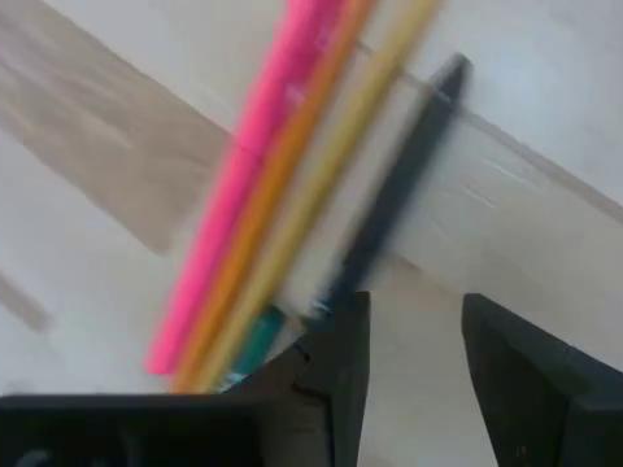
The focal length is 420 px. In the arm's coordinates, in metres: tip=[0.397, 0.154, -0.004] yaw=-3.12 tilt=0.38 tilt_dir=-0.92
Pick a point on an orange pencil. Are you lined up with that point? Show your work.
Orange pencil: pixel (291, 143)
Where the gripper would land: (422, 299)
Offset right in the image ≈ -0.038 m
Offset up in the image ≈ 0.045 m
Image right, in the arm's axes = (cos(yaw), sin(yaw)) = (cos(-3.12), sin(-3.12)) = (-1.000, -0.022)
Image up, in the arm's axes = (-sin(yaw), cos(yaw)) = (0.022, -1.000)
Move = offset right × image right + offset up × image up = -0.038 × (-1.000, -0.022) + 0.045 × (0.022, -1.000) = (0.039, -0.044) m
Target = tip + move = (0.397, 0.154) + (0.039, -0.044) = (0.436, 0.110) m
Distance to move = √(0.039² + (-0.044)²) = 0.059 m
Lined up (within 0.02 m)? 0.059 ≥ 0.02, so no
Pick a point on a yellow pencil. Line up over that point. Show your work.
Yellow pencil: pixel (366, 96)
Where the gripper would land: (422, 299)
Offset right in the image ≈ -0.017 m
Offset up in the image ≈ 0.057 m
Image right, in the arm's axes = (cos(yaw), sin(yaw)) = (cos(-3.12), sin(-3.12)) = (-1.000, -0.022)
Image up, in the arm's axes = (-sin(yaw), cos(yaw)) = (0.022, -1.000)
Move = offset right × image right + offset up × image up = -0.017 × (-1.000, -0.022) + 0.057 × (0.022, -1.000) = (0.018, -0.057) m
Target = tip + move = (0.397, 0.154) + (0.018, -0.057) = (0.415, 0.097) m
Distance to move = √(0.018² + (-0.057)²) = 0.060 m
Lined up already (within 0.02 m)? 0.060 ≥ 0.02, so no
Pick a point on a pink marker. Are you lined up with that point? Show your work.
Pink marker: pixel (190, 292)
Where the gripper would land: (422, 299)
Offset right in the image ≈ -0.072 m
Offset up in the image ≈ 0.000 m
Image right, in the arm's axes = (cos(yaw), sin(yaw)) = (cos(-3.12), sin(-3.12)) = (-1.000, -0.022)
Image up, in the arm's axes = (-sin(yaw), cos(yaw)) = (0.022, -1.000)
Move = offset right × image right + offset up × image up = -0.072 × (-1.000, -0.022) + 0.000 × (0.022, -1.000) = (0.072, 0.002) m
Target = tip + move = (0.397, 0.154) + (0.072, 0.002) = (0.469, 0.156) m
Distance to move = √(0.072² + 0.002²) = 0.072 m
Lined up (within 0.02 m)? 0.072 ≥ 0.02, so no
